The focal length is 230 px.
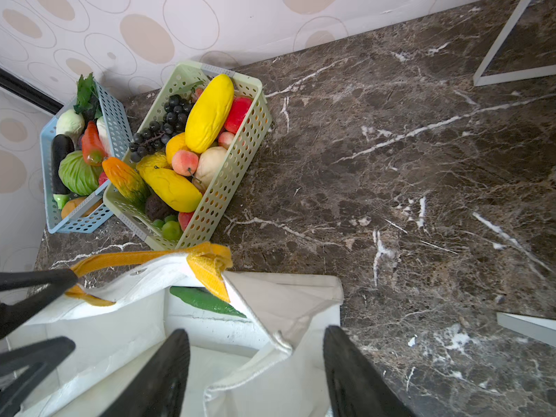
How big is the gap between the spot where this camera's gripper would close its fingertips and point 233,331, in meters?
0.304

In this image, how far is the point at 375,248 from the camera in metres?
0.335

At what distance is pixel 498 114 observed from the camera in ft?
1.081

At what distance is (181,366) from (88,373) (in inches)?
10.82

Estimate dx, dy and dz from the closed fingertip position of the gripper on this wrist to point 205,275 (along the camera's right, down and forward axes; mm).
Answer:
(-46, -2, 80)

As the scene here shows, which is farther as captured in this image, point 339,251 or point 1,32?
point 1,32

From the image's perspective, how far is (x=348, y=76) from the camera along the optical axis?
40.7cm

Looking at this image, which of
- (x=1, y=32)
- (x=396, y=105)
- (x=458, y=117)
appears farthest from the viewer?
(x=1, y=32)

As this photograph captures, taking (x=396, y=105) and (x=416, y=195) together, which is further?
(x=396, y=105)

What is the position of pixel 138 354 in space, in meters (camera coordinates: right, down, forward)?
(-0.207, 0.202, 0.327)

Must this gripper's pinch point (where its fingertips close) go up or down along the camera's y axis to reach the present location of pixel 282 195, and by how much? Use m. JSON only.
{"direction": "up", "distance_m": 0.070}

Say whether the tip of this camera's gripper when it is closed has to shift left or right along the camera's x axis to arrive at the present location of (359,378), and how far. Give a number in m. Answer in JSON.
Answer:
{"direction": "right", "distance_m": 0.033}

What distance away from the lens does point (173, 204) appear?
0.350 meters

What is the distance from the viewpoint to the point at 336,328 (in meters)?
0.092

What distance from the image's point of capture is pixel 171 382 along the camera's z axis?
0.073 metres

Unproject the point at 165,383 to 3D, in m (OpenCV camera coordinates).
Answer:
(-0.034, 0.050, 0.068)

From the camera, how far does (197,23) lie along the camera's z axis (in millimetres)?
426

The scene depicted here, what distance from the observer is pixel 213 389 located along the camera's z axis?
14.4 cm

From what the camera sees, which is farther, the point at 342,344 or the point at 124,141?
the point at 124,141

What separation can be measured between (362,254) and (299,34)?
0.388 metres

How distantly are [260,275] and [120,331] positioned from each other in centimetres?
20.1

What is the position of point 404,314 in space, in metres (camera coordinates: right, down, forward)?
(0.156, 0.124, 0.309)

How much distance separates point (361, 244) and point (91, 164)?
527 mm

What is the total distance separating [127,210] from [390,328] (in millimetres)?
455

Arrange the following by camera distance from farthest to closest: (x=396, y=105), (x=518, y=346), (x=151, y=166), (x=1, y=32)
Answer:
1. (x=1, y=32)
2. (x=151, y=166)
3. (x=396, y=105)
4. (x=518, y=346)

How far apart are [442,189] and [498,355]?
18.2 cm

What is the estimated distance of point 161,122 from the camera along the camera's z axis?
0.422m
